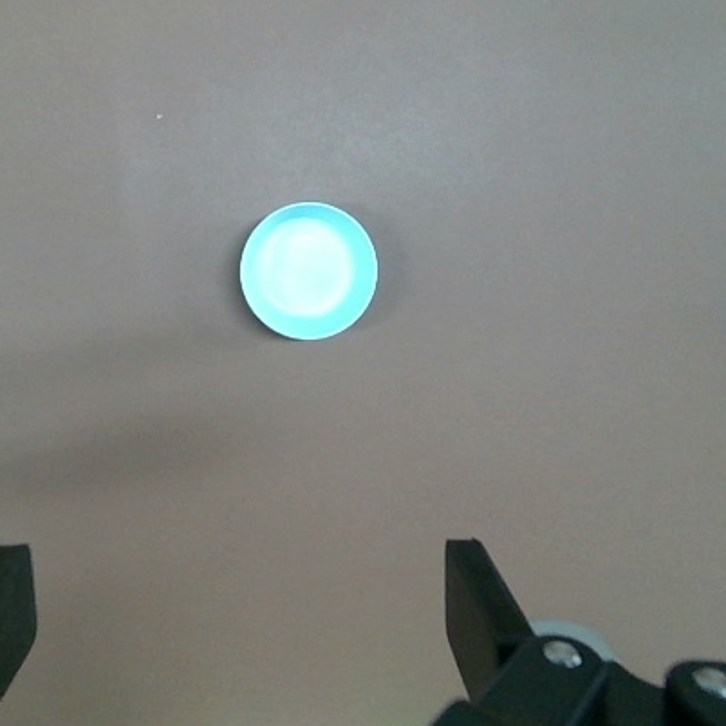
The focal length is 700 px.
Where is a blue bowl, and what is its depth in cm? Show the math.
Position in the image: (307, 259)
Opposite edges: (241, 270), (376, 270)
Size in pixels = 376 - 241 = 135 px
True size ≈ 12.1 cm
Depth = focal length * true size / size in pixels = 700 * 12.1 / 135 = 62.7 cm
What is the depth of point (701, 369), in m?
0.687
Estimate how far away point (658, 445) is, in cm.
69.3
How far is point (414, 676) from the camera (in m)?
0.707
